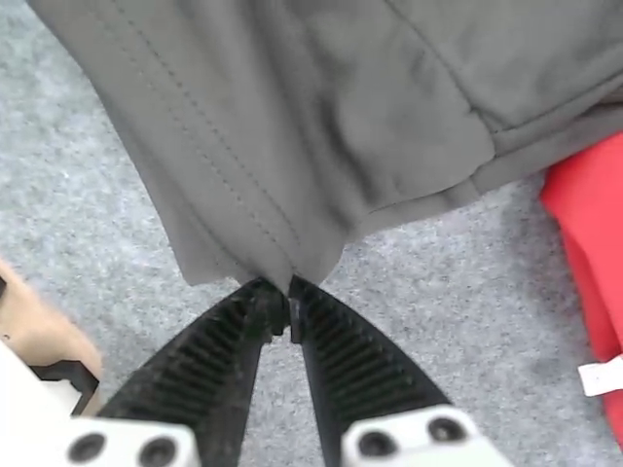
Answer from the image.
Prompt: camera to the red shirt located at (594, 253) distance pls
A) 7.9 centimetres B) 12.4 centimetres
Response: B

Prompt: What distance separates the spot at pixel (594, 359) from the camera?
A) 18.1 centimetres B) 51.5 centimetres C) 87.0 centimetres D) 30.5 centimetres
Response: A

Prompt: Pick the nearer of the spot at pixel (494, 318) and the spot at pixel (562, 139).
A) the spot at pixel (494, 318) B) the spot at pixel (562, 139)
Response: B

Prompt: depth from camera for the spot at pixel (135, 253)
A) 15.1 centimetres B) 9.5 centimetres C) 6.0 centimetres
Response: A

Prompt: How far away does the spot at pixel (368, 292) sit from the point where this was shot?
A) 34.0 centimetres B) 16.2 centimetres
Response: B

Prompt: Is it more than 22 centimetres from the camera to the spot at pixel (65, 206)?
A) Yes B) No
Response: B

